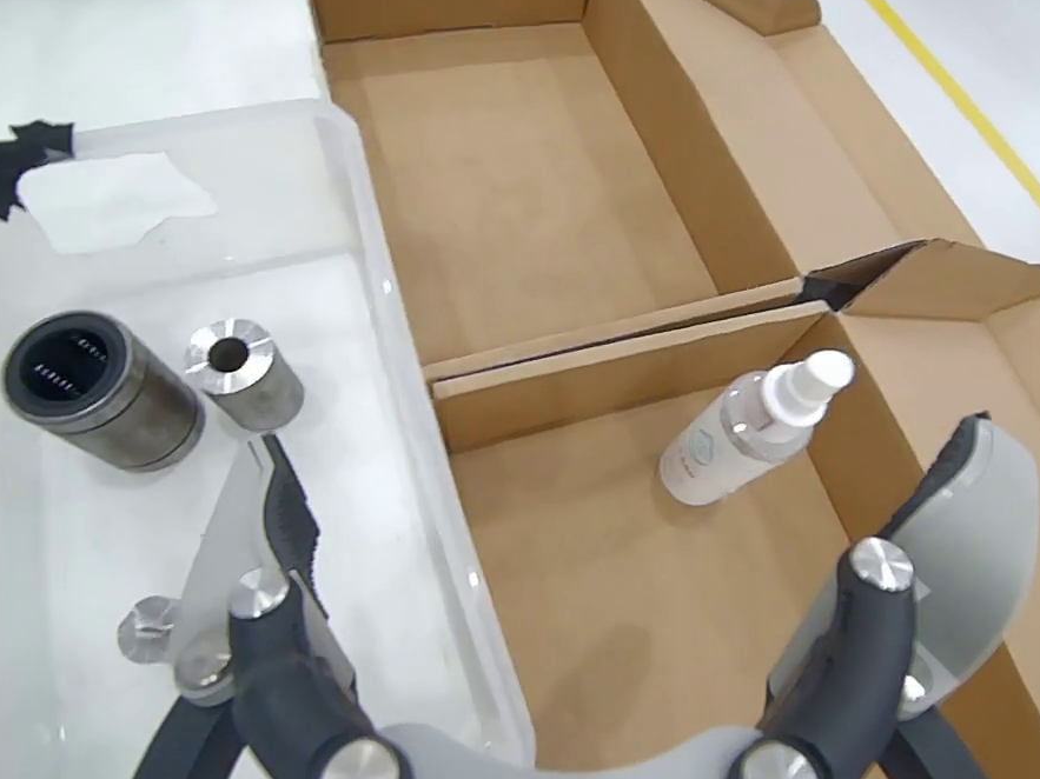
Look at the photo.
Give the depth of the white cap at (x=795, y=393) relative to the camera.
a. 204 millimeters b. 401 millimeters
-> a. 204 millimeters
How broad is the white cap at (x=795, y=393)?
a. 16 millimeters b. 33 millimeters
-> b. 33 millimeters
